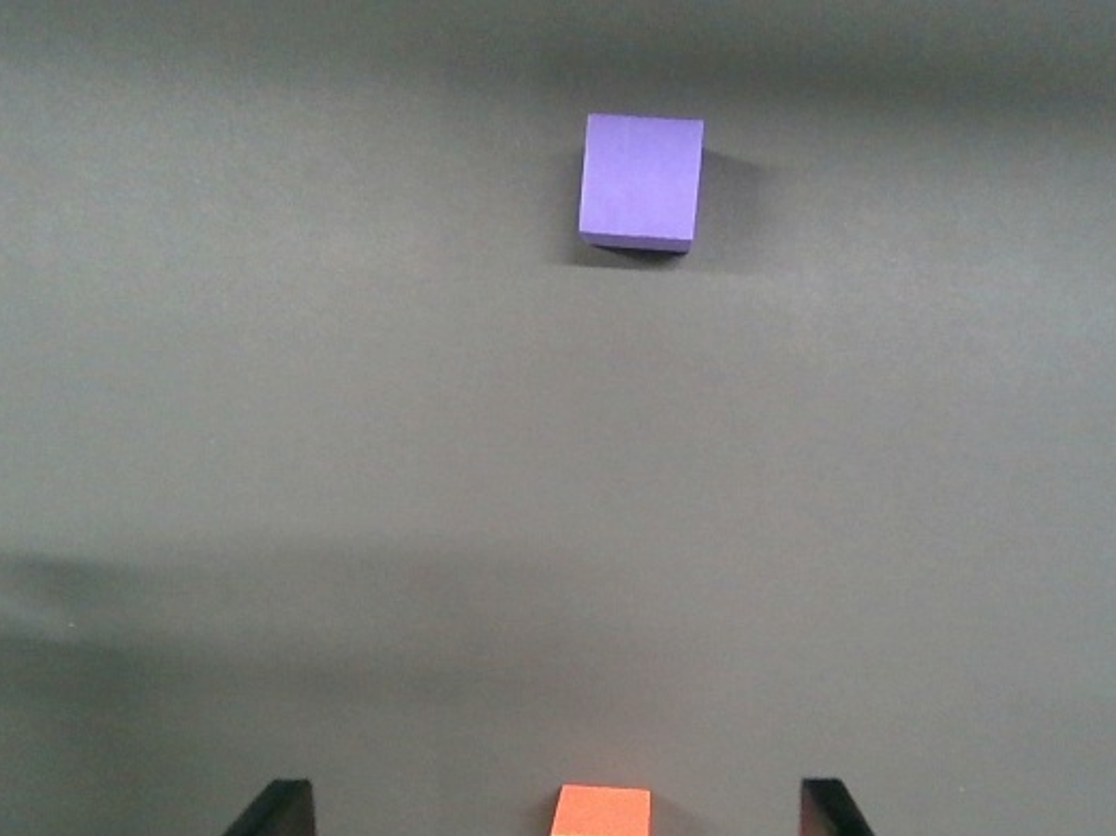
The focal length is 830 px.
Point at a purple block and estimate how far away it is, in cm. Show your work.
Location: (640, 180)
Endpoints: (636, 246), (646, 118)
Apparent size = √((646 - 636)² + (246 - 118)²) = 128 px
Physical size ≈ 6.4 cm
Depth = focal length × physical size / apparent size = 830 × 6.4 / 128 = 41.5 cm
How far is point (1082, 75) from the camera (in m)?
0.46
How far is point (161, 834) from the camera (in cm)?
60.1
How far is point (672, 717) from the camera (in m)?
0.55
